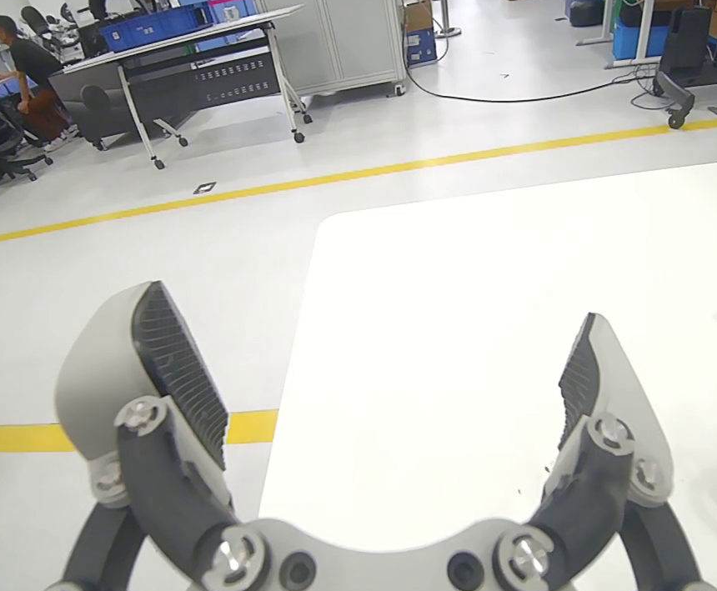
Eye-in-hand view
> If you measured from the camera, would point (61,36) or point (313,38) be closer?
point (313,38)
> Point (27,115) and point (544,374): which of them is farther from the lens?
point (27,115)
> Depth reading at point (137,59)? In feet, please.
about 9.0 ft
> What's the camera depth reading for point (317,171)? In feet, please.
about 7.7 ft
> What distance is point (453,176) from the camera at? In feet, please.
about 6.4 ft
